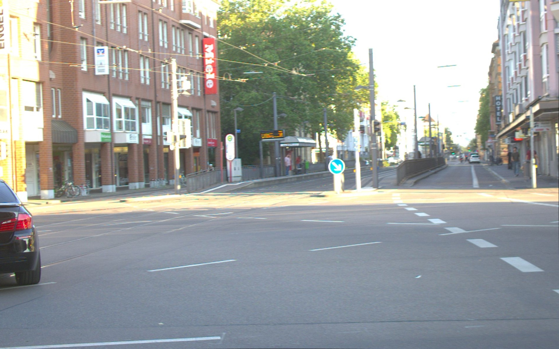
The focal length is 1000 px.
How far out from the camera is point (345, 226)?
870 inches

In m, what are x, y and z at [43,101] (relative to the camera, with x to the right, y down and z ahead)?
(-13.03, -3.83, 55.41)

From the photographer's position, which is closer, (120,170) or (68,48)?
(68,48)

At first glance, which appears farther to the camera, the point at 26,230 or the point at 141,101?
the point at 141,101

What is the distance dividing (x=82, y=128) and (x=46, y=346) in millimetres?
53649

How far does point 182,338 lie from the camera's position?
346 inches

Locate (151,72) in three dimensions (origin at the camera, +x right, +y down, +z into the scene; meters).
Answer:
(-9.36, -7.26, 74.15)

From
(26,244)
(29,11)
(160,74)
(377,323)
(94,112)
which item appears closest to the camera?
(377,323)

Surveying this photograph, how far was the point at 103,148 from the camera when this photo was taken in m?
72.1

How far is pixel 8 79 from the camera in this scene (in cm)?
5145

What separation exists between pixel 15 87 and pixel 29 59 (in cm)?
315

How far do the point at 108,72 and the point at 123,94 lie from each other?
367cm

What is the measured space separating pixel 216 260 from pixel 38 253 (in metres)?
4.42

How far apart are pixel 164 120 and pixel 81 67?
49.7 ft

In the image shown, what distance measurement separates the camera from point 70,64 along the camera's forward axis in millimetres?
61240

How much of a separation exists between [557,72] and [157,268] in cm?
3704

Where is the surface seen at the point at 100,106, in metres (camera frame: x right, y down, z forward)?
(-11.09, -4.01, 62.53)

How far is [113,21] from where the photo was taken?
216 feet

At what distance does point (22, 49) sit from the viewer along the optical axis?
53389 mm

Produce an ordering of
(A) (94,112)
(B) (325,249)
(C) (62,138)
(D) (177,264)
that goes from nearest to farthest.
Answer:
(D) (177,264)
(B) (325,249)
(C) (62,138)
(A) (94,112)

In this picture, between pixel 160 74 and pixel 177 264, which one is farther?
pixel 160 74

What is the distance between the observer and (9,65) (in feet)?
167

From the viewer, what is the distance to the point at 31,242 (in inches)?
450
